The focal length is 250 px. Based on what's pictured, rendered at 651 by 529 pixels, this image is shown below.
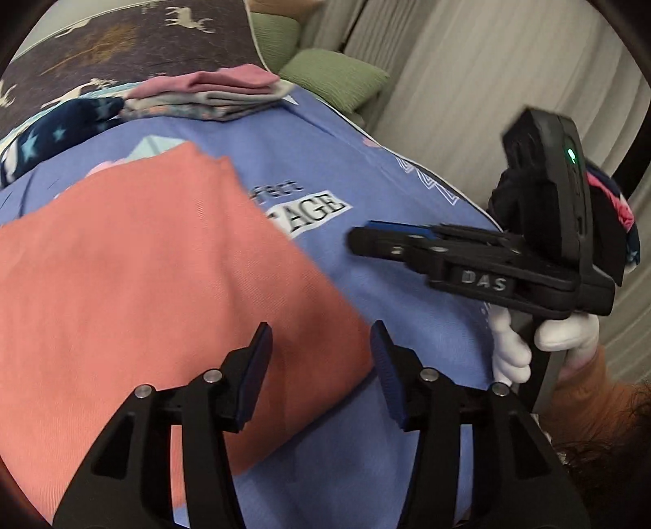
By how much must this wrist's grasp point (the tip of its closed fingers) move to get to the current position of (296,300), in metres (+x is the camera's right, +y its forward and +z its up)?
(-0.015, 0.014, 0.014)

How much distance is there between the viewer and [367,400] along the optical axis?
13.3cm

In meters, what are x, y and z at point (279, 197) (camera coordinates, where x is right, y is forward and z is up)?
(-0.040, 0.220, 0.061)

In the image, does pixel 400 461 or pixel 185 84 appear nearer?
pixel 400 461

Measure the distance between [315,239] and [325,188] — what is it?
79 mm

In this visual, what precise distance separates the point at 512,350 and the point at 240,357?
0.556 ft

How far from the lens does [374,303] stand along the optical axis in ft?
0.592

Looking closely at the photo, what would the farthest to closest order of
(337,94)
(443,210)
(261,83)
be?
(337,94), (443,210), (261,83)

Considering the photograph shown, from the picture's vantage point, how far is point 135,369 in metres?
0.099

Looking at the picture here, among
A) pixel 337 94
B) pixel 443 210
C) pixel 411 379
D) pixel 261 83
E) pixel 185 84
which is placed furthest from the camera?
pixel 337 94

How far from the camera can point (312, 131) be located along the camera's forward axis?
1.187ft

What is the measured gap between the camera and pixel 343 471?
0.101 meters

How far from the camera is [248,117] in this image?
327 millimetres

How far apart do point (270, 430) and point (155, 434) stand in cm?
6.5

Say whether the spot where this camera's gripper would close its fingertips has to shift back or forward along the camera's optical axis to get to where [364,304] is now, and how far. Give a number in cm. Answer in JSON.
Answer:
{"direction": "forward", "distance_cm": 4.7}

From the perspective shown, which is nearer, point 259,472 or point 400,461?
point 259,472

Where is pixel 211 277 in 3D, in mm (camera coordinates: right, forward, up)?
(-67, 139, -8)

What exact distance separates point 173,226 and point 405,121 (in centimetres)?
119.0

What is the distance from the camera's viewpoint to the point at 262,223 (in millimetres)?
169

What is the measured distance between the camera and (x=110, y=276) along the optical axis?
0.124 meters

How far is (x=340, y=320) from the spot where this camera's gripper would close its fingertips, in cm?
2.0

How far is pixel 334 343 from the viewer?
139 mm

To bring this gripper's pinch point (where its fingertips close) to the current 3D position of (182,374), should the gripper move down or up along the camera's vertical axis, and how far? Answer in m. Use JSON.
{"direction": "down", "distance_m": 0.022}

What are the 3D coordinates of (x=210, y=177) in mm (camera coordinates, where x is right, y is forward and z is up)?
(-92, 182, 71)

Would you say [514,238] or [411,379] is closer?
[411,379]

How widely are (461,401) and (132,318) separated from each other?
0.169 m

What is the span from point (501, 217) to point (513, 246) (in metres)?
0.567
